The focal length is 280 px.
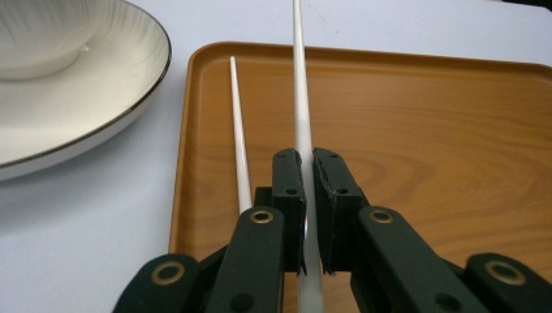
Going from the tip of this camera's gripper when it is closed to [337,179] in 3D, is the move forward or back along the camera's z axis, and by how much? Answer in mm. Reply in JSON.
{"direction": "back", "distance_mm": 29}

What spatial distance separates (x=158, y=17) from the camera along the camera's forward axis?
0.261 metres

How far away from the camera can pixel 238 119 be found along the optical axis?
0.587 feet

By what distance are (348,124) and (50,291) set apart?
0.182m

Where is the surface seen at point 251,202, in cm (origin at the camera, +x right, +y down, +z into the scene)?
(-1.3, 2.4, 14.7)

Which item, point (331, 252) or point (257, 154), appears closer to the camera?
point (331, 252)

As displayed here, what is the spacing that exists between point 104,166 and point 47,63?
7.0 cm

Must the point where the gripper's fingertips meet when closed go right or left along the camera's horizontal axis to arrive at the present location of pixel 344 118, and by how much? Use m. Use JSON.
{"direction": "right", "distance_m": 0.039}

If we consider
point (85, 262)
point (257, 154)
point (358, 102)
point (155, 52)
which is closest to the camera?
point (85, 262)

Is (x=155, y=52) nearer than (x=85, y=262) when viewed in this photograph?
No

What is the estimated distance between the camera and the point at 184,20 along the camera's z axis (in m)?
0.265

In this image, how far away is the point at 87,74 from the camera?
18.4 centimetres

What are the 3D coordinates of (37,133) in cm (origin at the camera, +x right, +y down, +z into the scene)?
(-12.8, -1.2, 15.0)

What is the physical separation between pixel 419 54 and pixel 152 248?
1.000ft

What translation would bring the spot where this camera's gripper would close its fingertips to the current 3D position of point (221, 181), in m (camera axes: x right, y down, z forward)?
(-0.039, 0.006, 0.039)

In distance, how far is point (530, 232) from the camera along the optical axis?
0.162 m

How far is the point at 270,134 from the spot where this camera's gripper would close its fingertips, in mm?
71

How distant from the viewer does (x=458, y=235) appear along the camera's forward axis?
0.153 meters

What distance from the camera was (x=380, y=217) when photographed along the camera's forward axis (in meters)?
0.073

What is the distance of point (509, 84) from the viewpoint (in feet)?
0.913

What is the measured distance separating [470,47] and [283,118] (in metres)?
0.279

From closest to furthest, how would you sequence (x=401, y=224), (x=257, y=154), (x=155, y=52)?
(x=401, y=224)
(x=257, y=154)
(x=155, y=52)

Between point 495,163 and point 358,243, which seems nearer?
point 358,243

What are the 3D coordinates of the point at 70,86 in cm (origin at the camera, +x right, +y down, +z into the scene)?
(-12.8, -4.4, 17.5)

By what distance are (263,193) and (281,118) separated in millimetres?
111

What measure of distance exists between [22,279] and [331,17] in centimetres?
33.5

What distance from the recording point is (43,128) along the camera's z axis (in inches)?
6.02
